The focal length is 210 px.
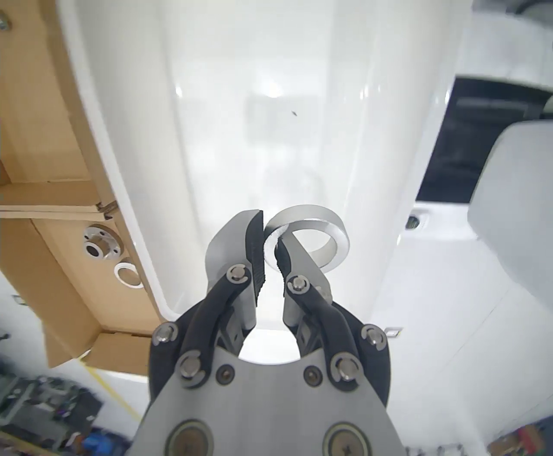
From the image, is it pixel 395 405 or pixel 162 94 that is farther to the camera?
pixel 395 405

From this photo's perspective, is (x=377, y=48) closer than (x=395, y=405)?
Yes

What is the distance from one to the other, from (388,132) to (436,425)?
3923 millimetres

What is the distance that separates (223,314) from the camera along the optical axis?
0.077 metres

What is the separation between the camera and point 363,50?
16.1 cm

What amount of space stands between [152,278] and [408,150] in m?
0.271

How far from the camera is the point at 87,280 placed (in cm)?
33.0

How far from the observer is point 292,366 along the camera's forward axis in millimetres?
61

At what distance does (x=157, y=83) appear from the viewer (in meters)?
0.183

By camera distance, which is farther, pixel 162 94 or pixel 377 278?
pixel 377 278

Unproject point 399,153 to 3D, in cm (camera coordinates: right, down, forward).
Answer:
(12.9, -7.6, 19.9)

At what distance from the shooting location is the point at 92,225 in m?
0.266

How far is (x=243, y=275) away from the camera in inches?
3.44

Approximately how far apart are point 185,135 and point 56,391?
4269mm

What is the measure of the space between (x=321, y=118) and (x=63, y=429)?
4.125 meters

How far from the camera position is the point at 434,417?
2.243 m

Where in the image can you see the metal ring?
(334, 251)

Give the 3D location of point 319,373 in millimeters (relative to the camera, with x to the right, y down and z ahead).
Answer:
(15, 42, 60)
